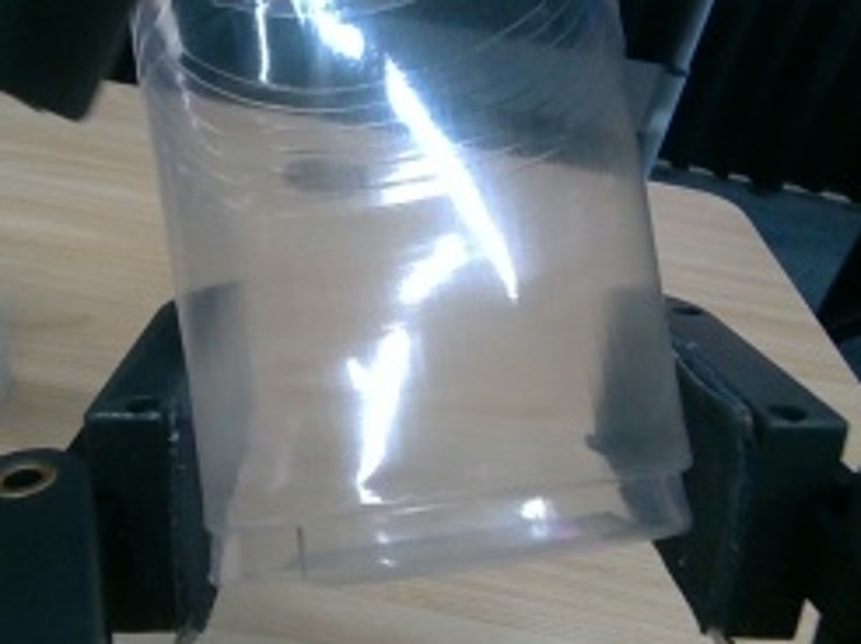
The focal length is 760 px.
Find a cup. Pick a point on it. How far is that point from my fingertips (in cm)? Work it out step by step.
Where the fingertips would meet: pixel (409, 354), depth ≈ 11.2 cm
Cup: pixel (414, 243), depth ≈ 7.0 cm
Ahead = object depth - fingertip depth = 7.0 - 11.2 = -4.2 cm
Right of the fingertips ≈ -0.3 cm
Down from the fingertips ≈ -1.3 cm
Straight-line distance = √(ahead² + right² + down²) = √((-4.2)² + (-0.3)² + (-1.3)²) = 4.4 cm
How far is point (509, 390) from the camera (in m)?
0.069
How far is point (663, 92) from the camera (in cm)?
158.2
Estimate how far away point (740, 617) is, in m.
0.076
